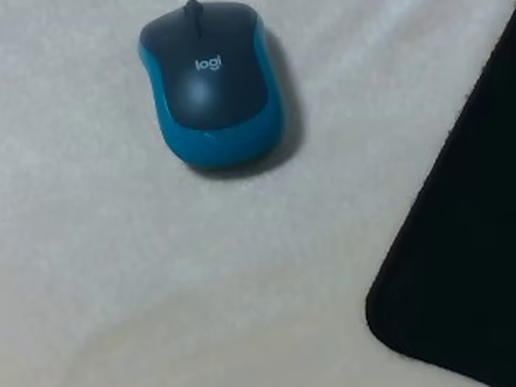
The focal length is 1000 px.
Does the mouse measure wider than 0.03 metres across? Reply YES or NO.
Answer: YES
